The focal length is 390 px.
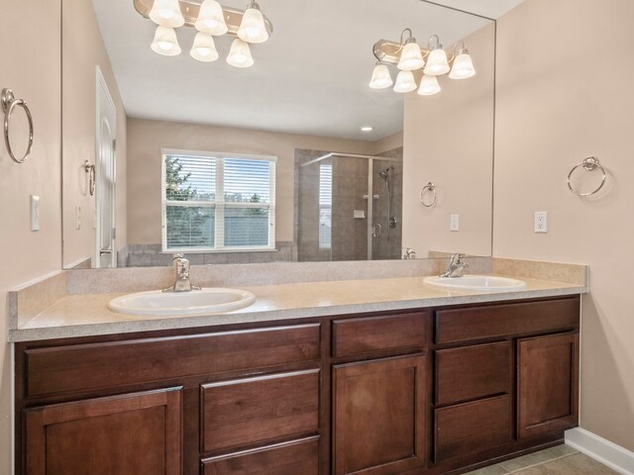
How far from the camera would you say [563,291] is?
195cm

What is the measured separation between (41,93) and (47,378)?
946 millimetres

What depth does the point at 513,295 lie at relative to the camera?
1.84 meters

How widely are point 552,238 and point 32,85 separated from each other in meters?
2.45

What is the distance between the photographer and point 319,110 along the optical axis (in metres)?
2.10

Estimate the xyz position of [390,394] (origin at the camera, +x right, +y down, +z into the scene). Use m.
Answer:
(0.30, 0.64, 1.59)

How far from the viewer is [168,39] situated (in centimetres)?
179

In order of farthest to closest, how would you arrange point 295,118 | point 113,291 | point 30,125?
1. point 295,118
2. point 113,291
3. point 30,125

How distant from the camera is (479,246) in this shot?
2.55m

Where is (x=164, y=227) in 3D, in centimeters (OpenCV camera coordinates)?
(-71, -5, 182)

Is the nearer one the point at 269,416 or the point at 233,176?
the point at 269,416

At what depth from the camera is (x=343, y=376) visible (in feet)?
4.91

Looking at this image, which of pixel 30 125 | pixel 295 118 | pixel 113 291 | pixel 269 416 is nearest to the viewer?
pixel 30 125

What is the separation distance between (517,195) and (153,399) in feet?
7.28

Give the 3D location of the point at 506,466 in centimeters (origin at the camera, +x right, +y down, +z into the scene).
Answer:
(91, 110, 188)

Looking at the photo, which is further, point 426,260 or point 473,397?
point 426,260

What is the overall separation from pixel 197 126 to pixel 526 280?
6.41 feet

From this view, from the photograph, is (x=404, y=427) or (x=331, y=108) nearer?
(x=404, y=427)

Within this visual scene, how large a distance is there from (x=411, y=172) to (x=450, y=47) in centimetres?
82

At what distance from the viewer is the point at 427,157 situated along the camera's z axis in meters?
2.45

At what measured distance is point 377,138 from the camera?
2221 mm

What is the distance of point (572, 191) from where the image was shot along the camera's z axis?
2.05 m

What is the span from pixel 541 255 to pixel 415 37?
4.77ft
